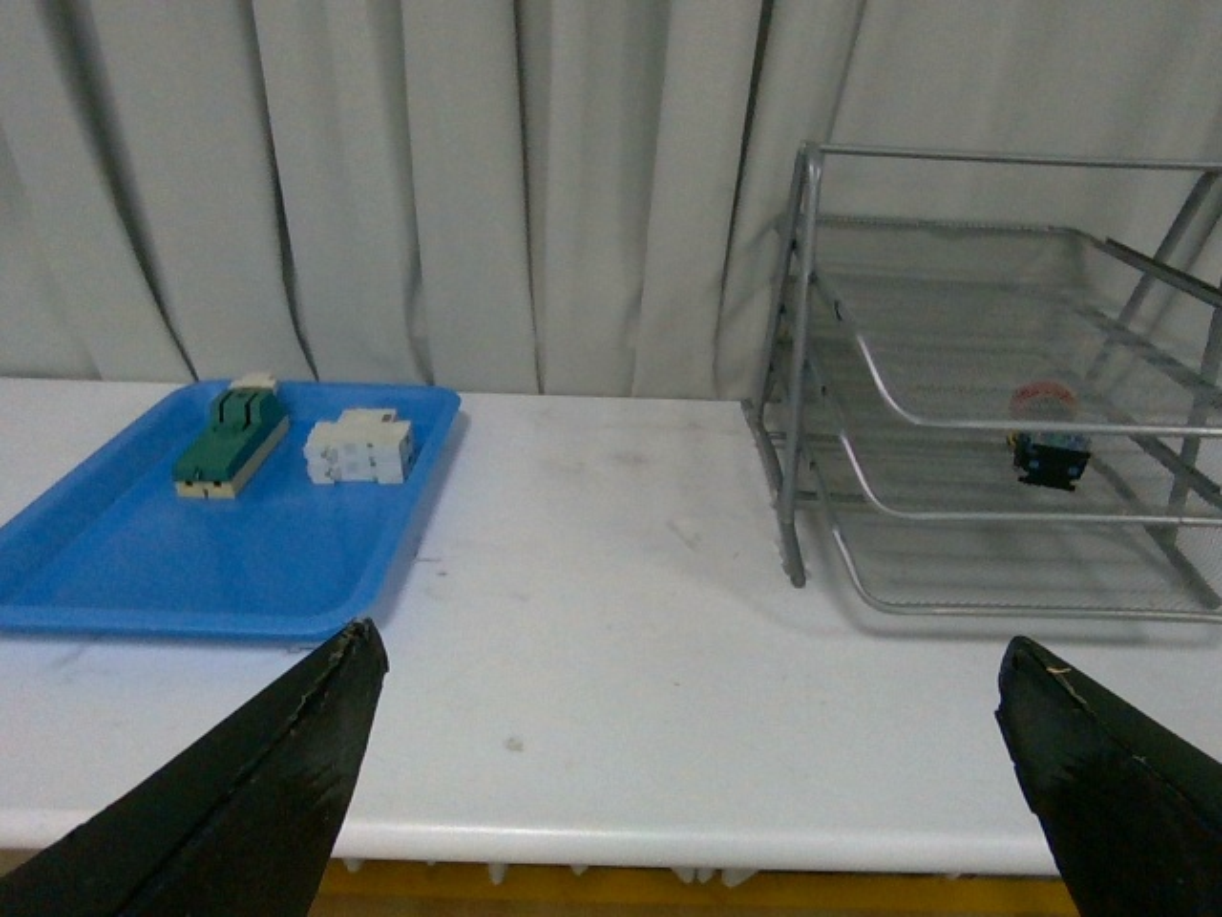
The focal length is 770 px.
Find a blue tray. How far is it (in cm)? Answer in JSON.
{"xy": [107, 554], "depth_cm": 53.8}
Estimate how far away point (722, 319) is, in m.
0.701
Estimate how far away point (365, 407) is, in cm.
72.1
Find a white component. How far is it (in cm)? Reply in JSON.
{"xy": [367, 444], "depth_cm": 61.8}
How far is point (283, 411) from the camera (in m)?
0.702
